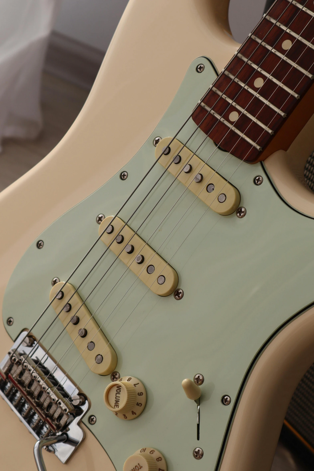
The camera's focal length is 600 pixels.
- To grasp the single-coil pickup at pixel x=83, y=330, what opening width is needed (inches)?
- It's about 0.8 in across.
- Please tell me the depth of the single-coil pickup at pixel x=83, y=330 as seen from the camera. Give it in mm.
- The single-coil pickup at pixel x=83, y=330 sits about 420 mm away.
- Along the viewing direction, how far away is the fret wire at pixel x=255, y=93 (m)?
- Somewhere near 0.395 m.
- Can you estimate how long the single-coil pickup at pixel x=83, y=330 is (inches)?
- Estimated 2.9 in.
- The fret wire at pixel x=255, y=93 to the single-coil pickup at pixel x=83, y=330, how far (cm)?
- I'd say 19.9 cm.
